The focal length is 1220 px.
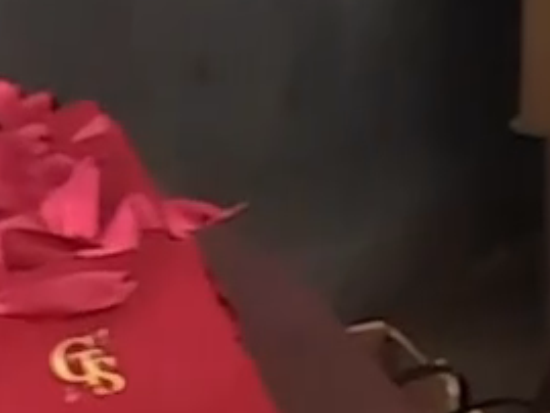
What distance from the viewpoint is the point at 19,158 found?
66.9cm

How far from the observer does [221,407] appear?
555mm

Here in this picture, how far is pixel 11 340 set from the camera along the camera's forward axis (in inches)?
21.21

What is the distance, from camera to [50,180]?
662 millimetres

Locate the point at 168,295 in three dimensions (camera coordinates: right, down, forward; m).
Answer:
(-0.050, 0.041, 0.567)

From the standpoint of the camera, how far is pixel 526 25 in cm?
195.7

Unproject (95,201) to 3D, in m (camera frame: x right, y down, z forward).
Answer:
(-0.091, -0.003, 0.612)

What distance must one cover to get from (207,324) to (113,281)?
0.05 m

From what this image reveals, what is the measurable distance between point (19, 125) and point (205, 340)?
20.3 centimetres

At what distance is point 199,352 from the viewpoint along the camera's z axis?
1.829ft

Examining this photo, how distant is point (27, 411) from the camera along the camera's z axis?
1.743 ft

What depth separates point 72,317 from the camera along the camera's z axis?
0.55 m

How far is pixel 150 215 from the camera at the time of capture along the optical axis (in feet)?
2.04

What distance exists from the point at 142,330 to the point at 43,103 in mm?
203

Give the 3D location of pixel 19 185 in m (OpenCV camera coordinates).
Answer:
(-0.139, -0.012, 0.659)
